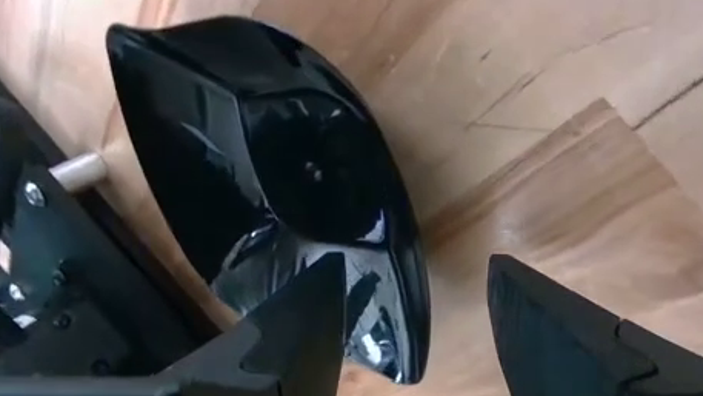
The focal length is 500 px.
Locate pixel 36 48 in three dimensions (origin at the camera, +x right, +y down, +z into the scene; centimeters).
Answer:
(-12.0, -5.7, 19.5)

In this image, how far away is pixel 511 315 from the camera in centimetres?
8.9

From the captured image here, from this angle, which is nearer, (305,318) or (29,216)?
(305,318)

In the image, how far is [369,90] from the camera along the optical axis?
0.118 metres

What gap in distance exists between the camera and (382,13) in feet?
0.352

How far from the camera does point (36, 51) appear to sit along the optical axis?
0.640ft

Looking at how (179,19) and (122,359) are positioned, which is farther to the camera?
(122,359)

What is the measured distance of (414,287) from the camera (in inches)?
4.43

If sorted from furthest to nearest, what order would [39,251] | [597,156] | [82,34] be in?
[39,251] → [82,34] → [597,156]

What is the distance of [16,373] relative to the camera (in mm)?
178

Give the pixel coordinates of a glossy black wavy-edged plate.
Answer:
(286,176)

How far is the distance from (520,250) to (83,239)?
167 millimetres

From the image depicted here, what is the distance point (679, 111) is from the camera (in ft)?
0.277

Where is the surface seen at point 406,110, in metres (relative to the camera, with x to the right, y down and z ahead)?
(0.013, -0.020, 0.115)

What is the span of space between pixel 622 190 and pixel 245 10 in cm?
9.8

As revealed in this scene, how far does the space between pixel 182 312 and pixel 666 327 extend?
0.175 meters

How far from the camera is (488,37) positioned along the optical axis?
9.7 cm
